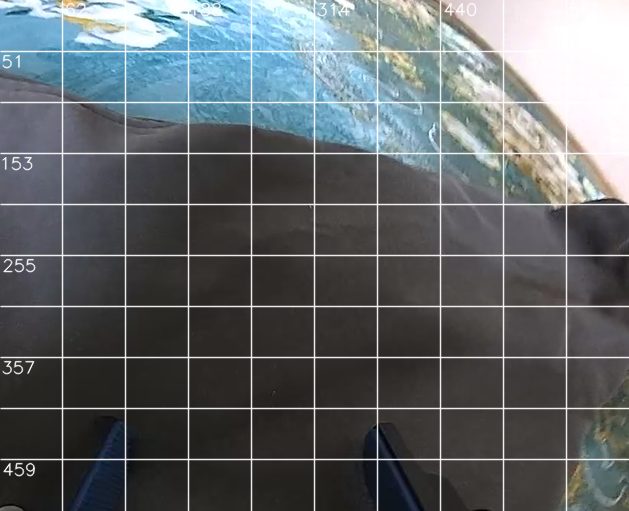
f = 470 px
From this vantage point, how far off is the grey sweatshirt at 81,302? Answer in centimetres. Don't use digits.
Twelve centimetres.
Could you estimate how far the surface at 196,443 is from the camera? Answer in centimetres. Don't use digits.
Eleven centimetres.
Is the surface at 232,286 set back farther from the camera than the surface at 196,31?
No.
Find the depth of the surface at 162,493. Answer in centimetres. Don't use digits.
Ten centimetres.
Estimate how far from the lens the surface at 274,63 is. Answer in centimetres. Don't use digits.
Thirty-three centimetres.
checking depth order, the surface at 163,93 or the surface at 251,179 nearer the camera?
The surface at 251,179.
